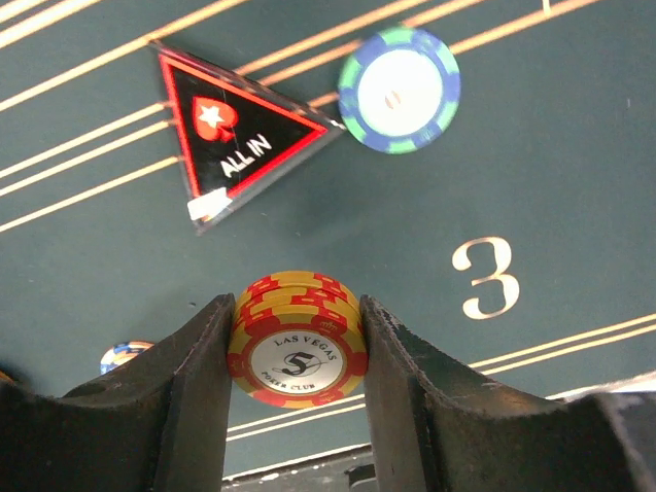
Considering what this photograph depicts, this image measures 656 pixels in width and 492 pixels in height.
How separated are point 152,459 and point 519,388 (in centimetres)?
22.1

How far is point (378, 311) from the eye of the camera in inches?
5.10

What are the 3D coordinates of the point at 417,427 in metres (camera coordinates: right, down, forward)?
(0.015, 0.032, 0.078)

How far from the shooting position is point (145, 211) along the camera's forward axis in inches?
6.89

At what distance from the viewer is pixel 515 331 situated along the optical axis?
0.22m

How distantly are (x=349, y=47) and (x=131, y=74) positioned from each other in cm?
7.4

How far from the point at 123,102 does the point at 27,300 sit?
0.11 meters

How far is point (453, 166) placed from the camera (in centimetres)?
17.3

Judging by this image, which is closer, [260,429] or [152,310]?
[152,310]

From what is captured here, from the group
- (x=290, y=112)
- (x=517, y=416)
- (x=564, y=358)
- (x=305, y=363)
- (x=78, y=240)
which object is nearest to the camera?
(x=517, y=416)

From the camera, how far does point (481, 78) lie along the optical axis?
15.7 centimetres

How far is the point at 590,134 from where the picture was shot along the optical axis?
17.0 centimetres

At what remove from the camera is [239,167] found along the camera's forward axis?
16.1 centimetres

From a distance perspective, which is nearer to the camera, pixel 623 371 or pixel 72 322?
pixel 72 322

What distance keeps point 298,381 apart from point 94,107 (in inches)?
4.64

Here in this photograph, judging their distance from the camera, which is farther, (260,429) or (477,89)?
(260,429)

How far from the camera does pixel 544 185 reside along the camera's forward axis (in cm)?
18.0

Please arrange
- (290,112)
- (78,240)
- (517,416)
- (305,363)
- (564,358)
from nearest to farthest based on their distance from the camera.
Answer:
(517,416) → (305,363) → (290,112) → (78,240) → (564,358)

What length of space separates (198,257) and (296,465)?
6.07 inches

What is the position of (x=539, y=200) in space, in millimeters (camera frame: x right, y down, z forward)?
(84, -18, 183)

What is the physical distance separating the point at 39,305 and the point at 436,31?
0.20m

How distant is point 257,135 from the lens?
155mm

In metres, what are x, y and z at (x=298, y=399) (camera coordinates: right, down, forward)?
(-0.009, 0.048, 0.138)
